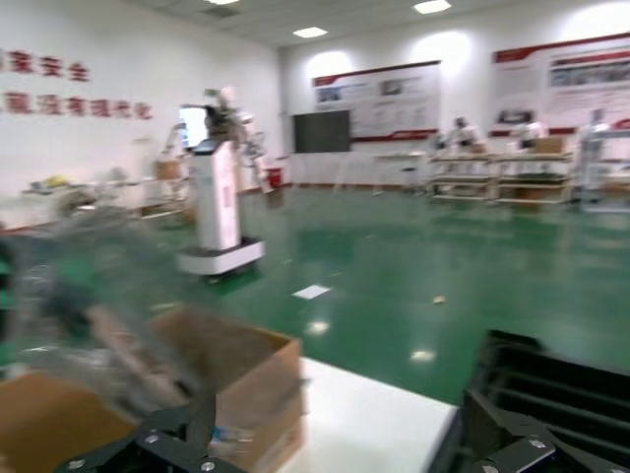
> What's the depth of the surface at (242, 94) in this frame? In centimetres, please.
Maybe 636.7 centimetres.
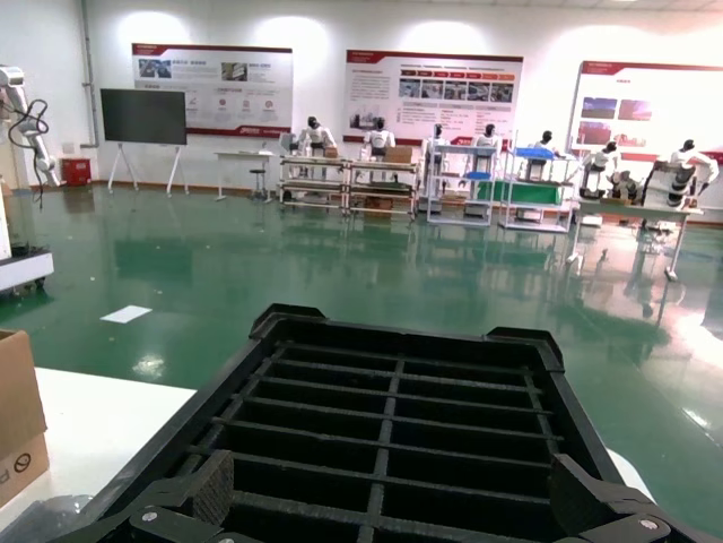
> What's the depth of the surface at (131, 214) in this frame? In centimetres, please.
Maybe 504.1 centimetres.
